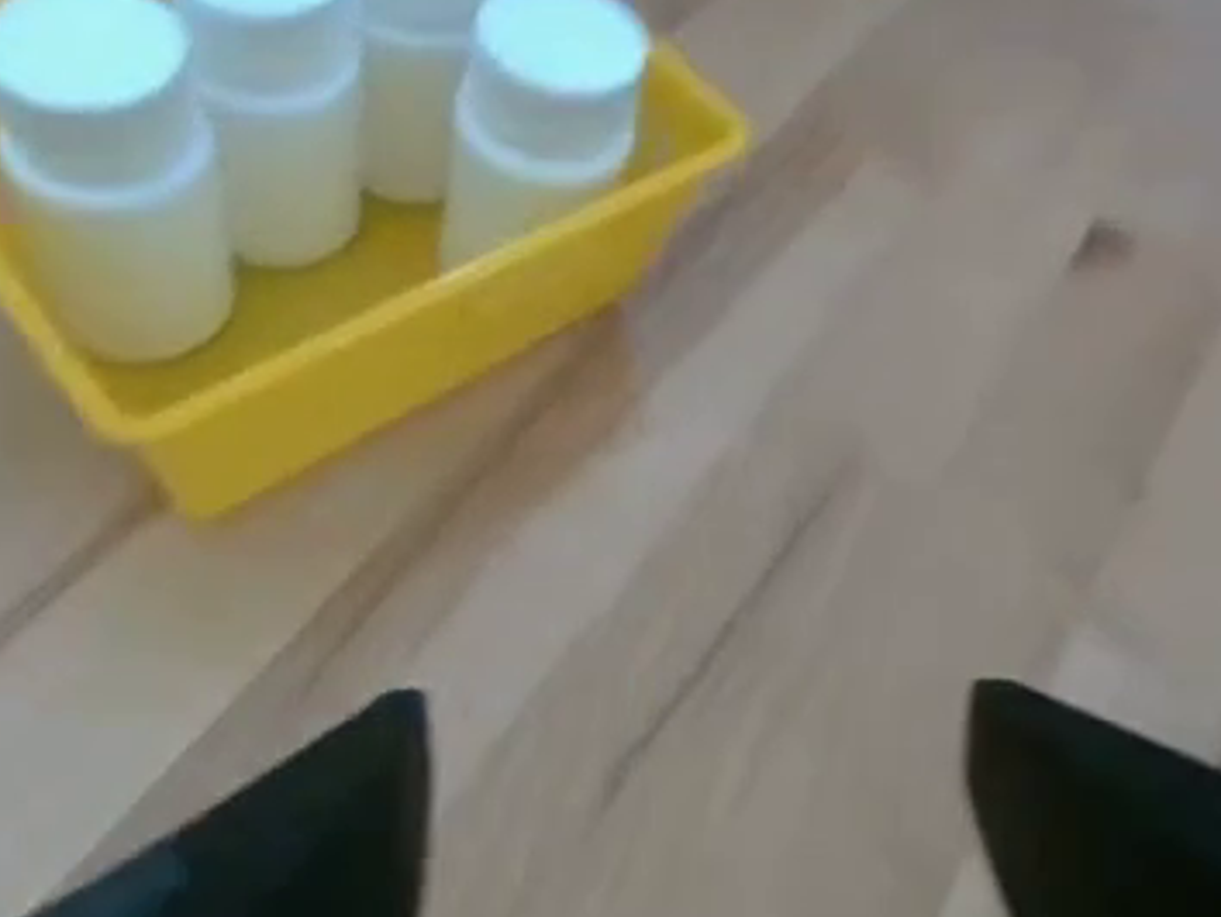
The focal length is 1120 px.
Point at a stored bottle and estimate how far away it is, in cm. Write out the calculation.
Location: (560, 36)
Endpoints: (458, 115), (632, 139)
Apparent span = √((632 − 458)² + (139 − 115)²) = 176 px
Actual span ≈ 3.7 cm
Depth = focal length × actual span / apparent span = 1120 × 3.7 / 176 = 23.5 cm
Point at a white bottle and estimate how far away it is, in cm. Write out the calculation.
Location: (108, 153)
Endpoints: (9, 194), (213, 143)
Apparent span = √((213 − 9)² + (194 − 143)²) = 210 px
Actual span ≈ 3.9 cm
Depth = focal length × actual span / apparent span = 1120 × 3.9 / 210 = 20.8 cm
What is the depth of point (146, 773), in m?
0.212
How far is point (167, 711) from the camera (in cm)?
21.8
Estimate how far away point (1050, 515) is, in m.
0.283
